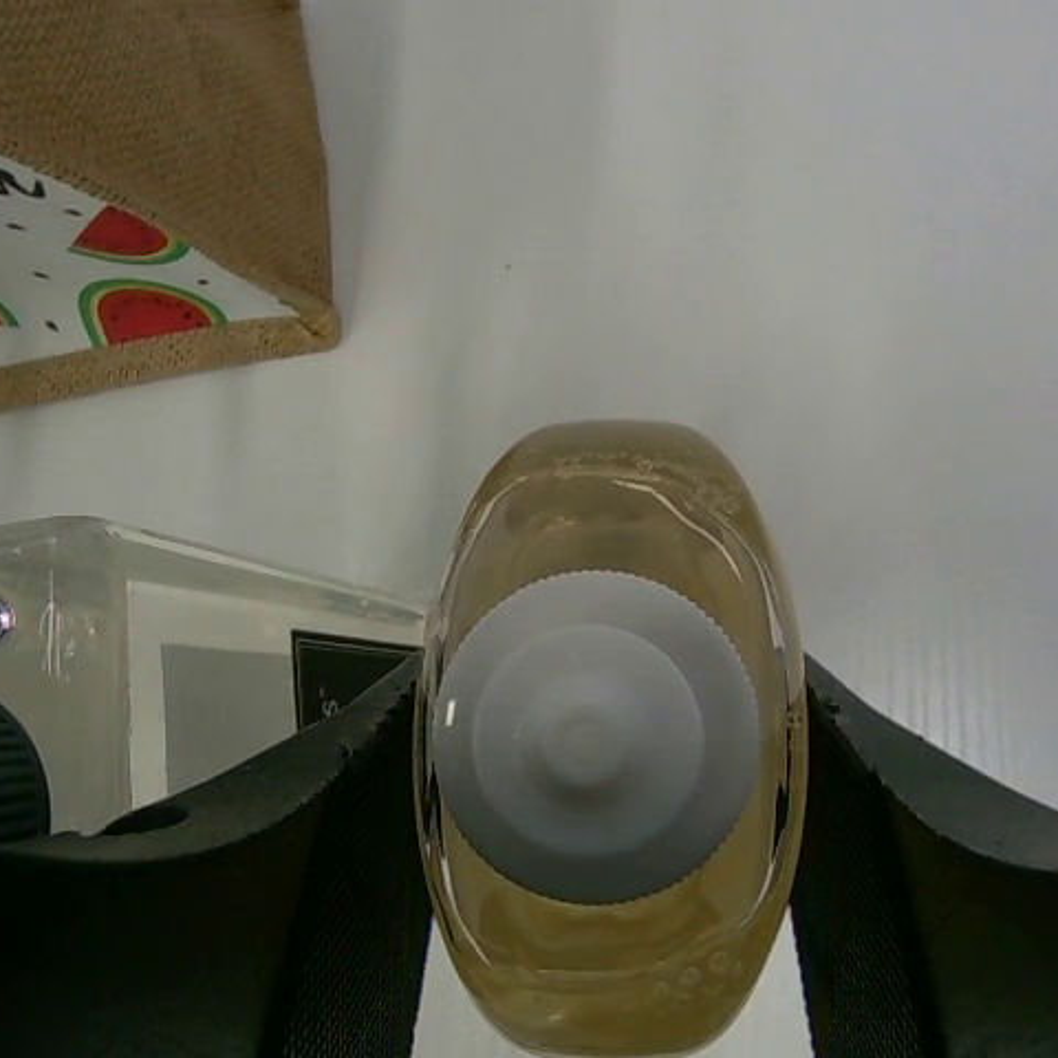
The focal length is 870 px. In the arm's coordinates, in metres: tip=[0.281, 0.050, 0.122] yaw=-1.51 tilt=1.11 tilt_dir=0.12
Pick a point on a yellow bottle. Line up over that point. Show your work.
Yellow bottle: pixel (613, 717)
Where the gripper would land: (613, 653)
Error right in the image ≈ 0.008 m
Error up in the image ≈ -0.013 m
Image right, in the arm's axes = (cos(yaw), sin(yaw)) = (cos(-1.51), sin(-1.51)) = (0.061, -0.998)
Image up, in the arm's axes = (-sin(yaw), cos(yaw)) = (0.998, 0.061)
Move = error right · image right + error up · image up = 0.008 · (0.061, -0.998) + (-0.013) · (0.998, 0.061) = (-0.012, -0.009) m
Target = tip + move = (0.281, 0.050) + (-0.012, -0.009) = (0.269, 0.041) m
Length of the move = √((-0.012)² + (-0.009)²) = 0.015 m
Already lined up (within 0.02 m)? 0.015 < 0.02, so yes
